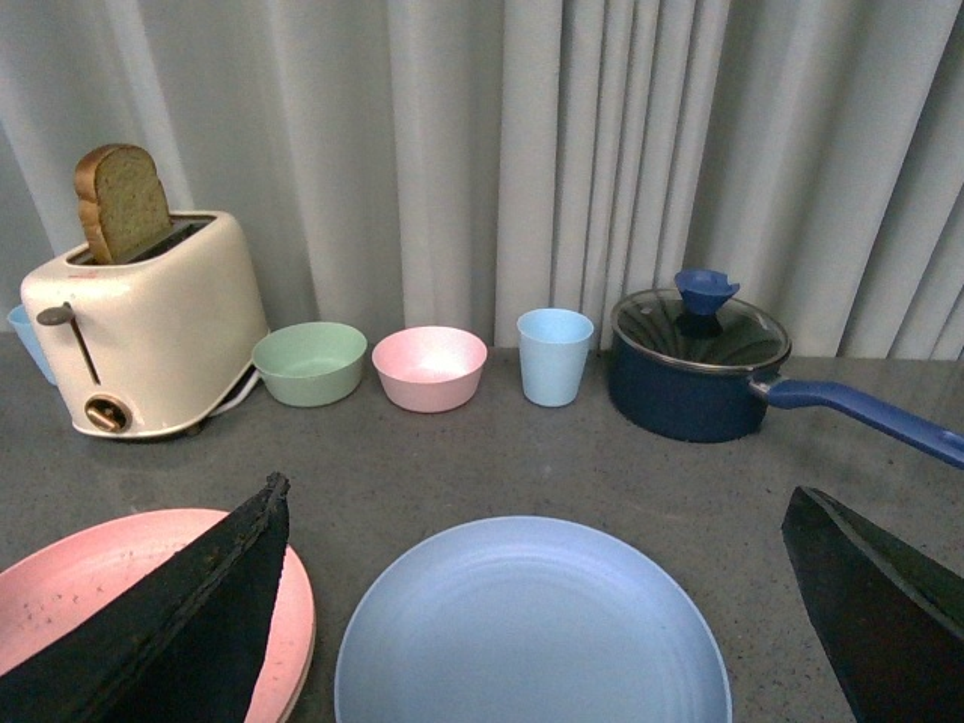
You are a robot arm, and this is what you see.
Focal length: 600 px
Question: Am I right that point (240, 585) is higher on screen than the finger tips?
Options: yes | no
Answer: no

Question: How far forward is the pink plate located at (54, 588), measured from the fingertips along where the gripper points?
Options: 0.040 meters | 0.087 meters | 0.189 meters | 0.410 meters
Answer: 0.189 meters

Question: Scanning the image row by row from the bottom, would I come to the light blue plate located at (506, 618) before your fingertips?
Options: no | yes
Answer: yes

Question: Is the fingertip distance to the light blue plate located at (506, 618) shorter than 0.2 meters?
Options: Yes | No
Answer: No

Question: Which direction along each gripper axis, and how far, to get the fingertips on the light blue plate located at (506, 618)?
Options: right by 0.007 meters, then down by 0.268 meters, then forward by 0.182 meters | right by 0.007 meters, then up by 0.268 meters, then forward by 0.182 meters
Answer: right by 0.007 meters, then down by 0.268 meters, then forward by 0.182 meters

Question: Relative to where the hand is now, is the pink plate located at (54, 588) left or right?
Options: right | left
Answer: left

